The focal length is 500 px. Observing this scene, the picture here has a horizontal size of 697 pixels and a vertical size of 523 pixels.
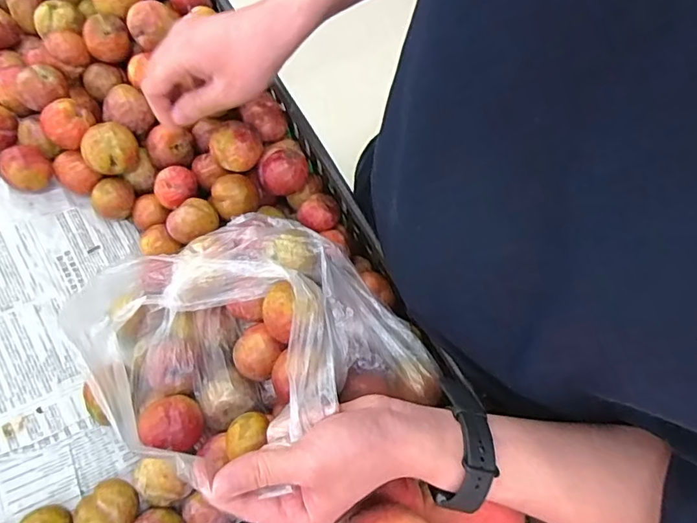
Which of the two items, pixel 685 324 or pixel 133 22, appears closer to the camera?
pixel 685 324

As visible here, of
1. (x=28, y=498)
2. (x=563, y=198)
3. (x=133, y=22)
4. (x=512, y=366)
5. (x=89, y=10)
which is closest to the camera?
(x=563, y=198)

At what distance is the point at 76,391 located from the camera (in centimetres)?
42.4

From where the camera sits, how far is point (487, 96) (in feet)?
0.807

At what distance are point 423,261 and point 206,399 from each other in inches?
7.91

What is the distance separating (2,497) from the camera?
375mm

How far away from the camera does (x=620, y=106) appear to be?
0.193 meters

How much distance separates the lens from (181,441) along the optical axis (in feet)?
1.212

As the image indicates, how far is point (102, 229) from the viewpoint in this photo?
0.497 m

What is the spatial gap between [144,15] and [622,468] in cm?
54.0

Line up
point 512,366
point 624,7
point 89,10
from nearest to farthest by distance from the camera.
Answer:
point 624,7 < point 512,366 < point 89,10

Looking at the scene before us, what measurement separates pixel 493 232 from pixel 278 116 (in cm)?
28.4

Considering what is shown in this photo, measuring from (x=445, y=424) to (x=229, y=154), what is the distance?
29.9cm

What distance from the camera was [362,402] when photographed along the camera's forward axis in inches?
13.52

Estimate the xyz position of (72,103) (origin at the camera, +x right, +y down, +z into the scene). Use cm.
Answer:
(-25.4, -14.5, 46.4)

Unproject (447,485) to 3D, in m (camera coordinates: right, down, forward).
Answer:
(0.063, 0.142, 0.320)

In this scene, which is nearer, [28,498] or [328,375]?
[328,375]

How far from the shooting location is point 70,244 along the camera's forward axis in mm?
480

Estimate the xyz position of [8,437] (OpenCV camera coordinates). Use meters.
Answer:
(-0.264, 0.137, 0.391)

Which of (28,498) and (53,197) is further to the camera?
(53,197)

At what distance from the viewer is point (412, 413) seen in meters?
0.337

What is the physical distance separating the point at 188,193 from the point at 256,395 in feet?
0.666

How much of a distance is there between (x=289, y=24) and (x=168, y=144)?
0.180 meters
